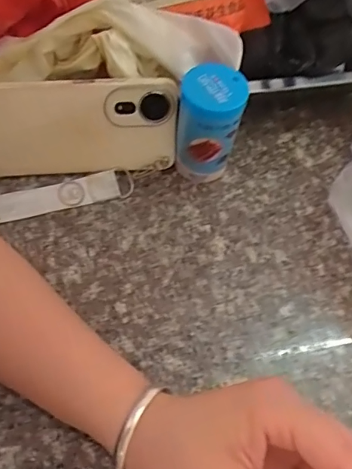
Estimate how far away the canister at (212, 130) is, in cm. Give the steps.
Edges: (217, 63), (207, 182)
Physical size: about 9.7 cm
Apparent size = sqrt((217 - 207)^2 + (182 - 63)^2) = 119 px
Focal length: about 460 px
Depth = focal length * physical size / apparent size = 460 * 9.7 / 119 = 37.5 cm
